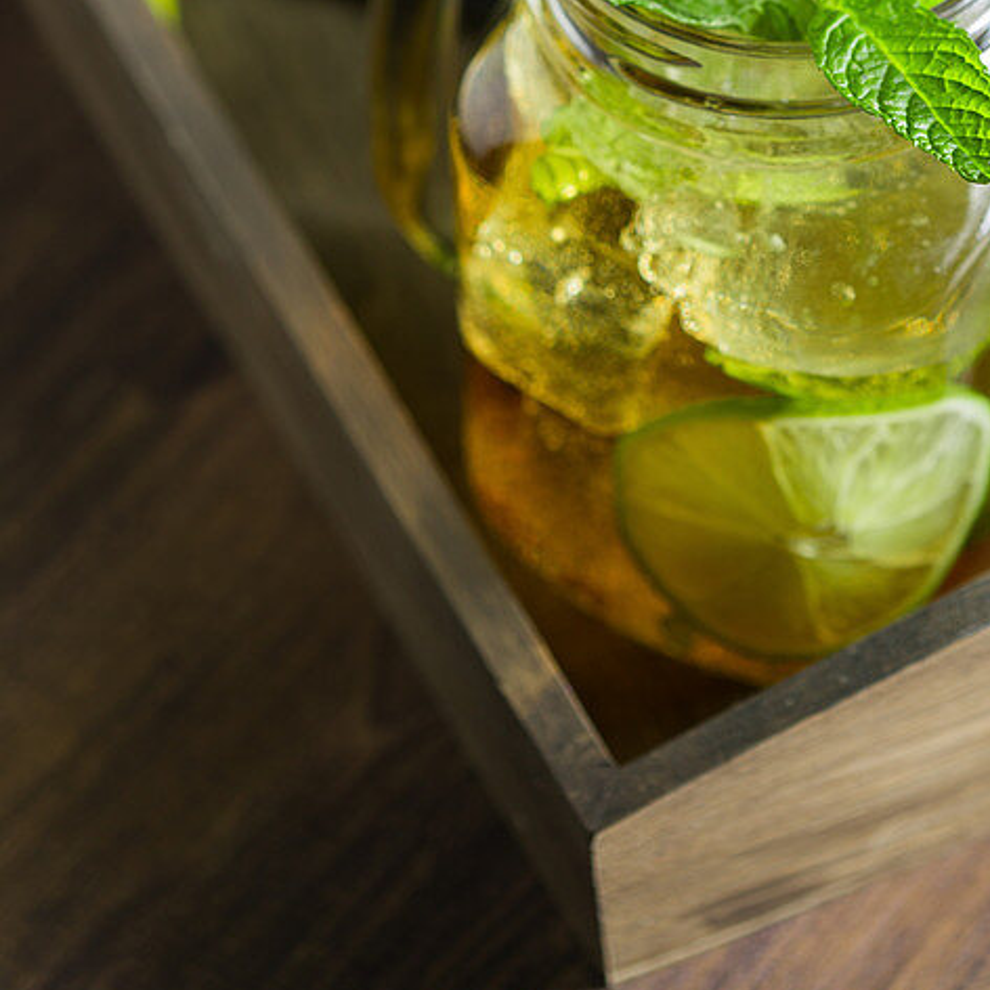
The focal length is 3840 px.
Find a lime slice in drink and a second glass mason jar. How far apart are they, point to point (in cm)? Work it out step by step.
Lime slice in drink: at (804, 517), depth: about 50.3 cm
Second glass mason jar: at (741, 175), depth: about 48.3 cm
Offset in the image plane: about 4.7 cm
Depth offset = 50.3 - 48.3 = 2.0 cm
Straight-line distance = sqrt(offset in the image plane^2 + depth offset^2) = sqrt(4.7^2 + 2.0^2) = 5.1 cm
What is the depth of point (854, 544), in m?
0.508
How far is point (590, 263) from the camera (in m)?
0.499
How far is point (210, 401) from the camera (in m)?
0.591
